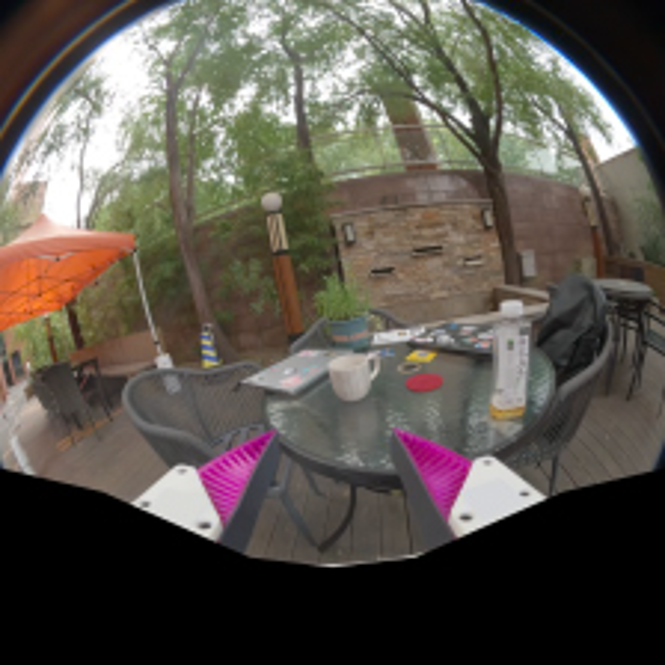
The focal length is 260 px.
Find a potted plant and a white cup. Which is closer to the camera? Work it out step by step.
Potted plant: at (345, 307), depth ≈ 88.3 cm
White cup: at (351, 378), depth ≈ 53.0 cm
Depths: 53.0 < 88.3
Closer to the camera: white cup
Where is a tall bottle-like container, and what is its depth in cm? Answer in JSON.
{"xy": [512, 333], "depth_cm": 34.7}
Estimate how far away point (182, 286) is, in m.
3.213
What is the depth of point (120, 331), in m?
3.357
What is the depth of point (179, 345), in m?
3.483
